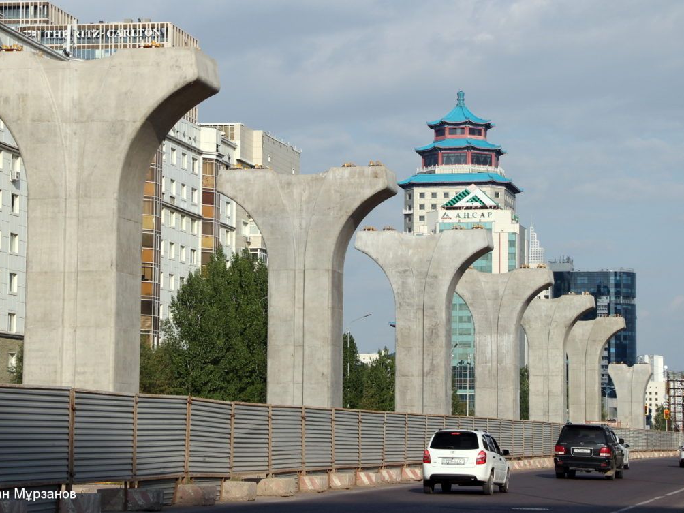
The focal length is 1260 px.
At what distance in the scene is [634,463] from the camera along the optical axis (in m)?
63.1

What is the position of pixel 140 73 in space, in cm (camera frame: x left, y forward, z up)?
(403, 2507, 365)

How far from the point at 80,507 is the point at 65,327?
770 centimetres

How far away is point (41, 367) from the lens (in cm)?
2539

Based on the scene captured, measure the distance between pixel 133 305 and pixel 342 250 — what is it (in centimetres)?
1485

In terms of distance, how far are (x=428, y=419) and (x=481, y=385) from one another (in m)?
26.9

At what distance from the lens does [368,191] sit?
38510 mm

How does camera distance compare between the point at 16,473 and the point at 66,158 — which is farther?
the point at 66,158

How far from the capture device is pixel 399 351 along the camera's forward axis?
52.8 m

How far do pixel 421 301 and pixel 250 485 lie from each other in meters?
28.9

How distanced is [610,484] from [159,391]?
40.4 meters

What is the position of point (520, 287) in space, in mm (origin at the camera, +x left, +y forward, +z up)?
(-9413, 66413, -1650)

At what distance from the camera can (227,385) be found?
241ft

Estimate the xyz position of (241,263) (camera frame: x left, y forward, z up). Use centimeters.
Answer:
(632, 7913, -47)

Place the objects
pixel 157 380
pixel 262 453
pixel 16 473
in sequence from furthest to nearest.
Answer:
pixel 157 380 > pixel 262 453 > pixel 16 473

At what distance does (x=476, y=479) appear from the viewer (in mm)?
28595

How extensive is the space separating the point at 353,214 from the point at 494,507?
16.9m

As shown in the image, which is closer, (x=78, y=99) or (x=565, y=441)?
(x=78, y=99)

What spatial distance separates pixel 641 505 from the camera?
24733 mm

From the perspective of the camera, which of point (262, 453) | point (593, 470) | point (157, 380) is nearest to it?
point (262, 453)

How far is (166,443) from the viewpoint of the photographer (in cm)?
2236

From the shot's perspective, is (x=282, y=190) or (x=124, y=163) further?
(x=282, y=190)

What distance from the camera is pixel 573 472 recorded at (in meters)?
40.2
